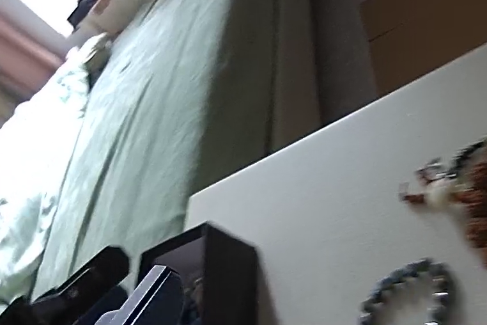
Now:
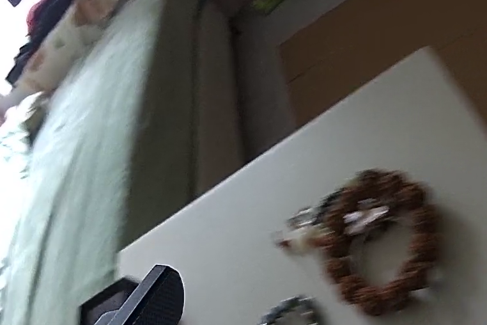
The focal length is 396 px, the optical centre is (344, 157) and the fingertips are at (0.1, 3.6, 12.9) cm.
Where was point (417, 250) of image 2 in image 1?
out of view
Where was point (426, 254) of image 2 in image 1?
out of view
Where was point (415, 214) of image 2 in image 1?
out of view
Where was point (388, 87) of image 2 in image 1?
out of view
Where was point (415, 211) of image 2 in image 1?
out of view
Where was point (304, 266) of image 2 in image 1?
[436, 225]
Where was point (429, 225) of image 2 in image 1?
out of view
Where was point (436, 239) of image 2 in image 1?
out of view
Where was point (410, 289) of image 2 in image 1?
out of view
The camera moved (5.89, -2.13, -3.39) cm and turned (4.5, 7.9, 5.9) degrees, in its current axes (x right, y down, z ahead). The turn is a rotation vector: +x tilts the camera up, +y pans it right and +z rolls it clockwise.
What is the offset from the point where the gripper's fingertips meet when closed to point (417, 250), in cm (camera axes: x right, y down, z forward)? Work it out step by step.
In image 1: out of view, so can't triangulate
Estimated depth ≈ 22.3 cm
Right of the camera ≈ 4.2 cm
Down from the camera ≈ 5.4 cm
From the fingertips = (right, down, depth) - fingertips = (4.2, 5.4, 22.3) - (0.1, 3.6, 12.9) = (4.1, 1.8, 9.4) cm
Is that point where the fingertips would close? no
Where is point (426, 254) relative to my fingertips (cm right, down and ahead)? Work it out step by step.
In image 1: out of view, so can't triangulate
Estimated depth ≈ 22.0 cm
Right of the camera ≈ 4.7 cm
Down from the camera ≈ 5.6 cm
From the fingertips = (right, down, depth) - fingertips = (4.7, 5.6, 22.0) - (0.1, 3.6, 12.9) = (4.6, 2.0, 9.1) cm
Is that point where the fingertips would close? no
